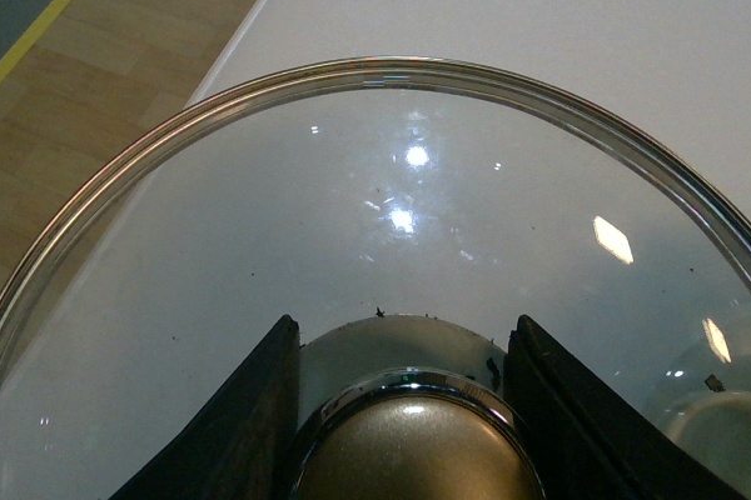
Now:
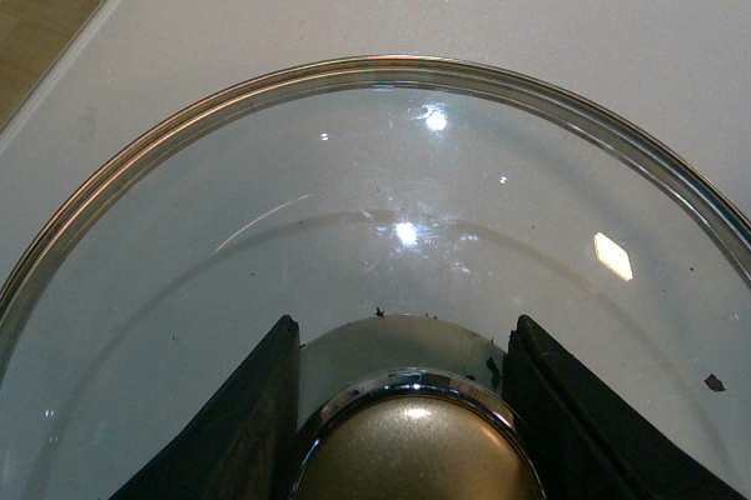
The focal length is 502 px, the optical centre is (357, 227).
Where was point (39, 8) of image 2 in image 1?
[47, 75]
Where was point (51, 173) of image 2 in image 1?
[116, 301]
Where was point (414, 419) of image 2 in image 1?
moved
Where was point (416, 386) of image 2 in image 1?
moved
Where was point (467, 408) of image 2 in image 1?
on the gripper
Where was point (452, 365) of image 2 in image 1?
on the gripper
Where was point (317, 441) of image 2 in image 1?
moved
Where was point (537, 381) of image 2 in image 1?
on the gripper
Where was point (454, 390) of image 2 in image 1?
on the gripper
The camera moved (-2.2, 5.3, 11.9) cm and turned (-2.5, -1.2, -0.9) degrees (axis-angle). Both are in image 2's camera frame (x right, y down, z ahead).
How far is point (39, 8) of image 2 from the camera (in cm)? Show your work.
Same point in image 1: (47, 75)
Lens distortion: small
Without the rotation = (47, 75) rotated by (2.5, 1.2, 0.9) degrees = (60, 48)
Shift in y = 48 - 8 = 40 px
Pixels from centre = 48 - 227 = -179 px
Depth = (focal length × move down - pixels from centre × move ahead) / shift = (502 × 5.3 - (-179) × 11.9) / 40 = (2660.6 - (-2130.1)) / 40 = 4790.7 / 40 = 119.8 cm
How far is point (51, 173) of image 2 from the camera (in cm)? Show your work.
Same point in image 1: (116, 301)
Lens distortion: small
Without the rotation = (116, 301) rotated by (2.5, 1.2, 0.9) degrees = (129, 274)
Shift in y = 274 - 173 = 101 px
Pixels from centre = 274 - 227 = 47 px
Depth = (focal length × move down - pixels from centre × move ahead) / shift = (502 × 5.3 - 47 × 11.9) / 101 = (2660.6 - 559.3) / 101 = 2101.3 / 101 = 20.8 cm
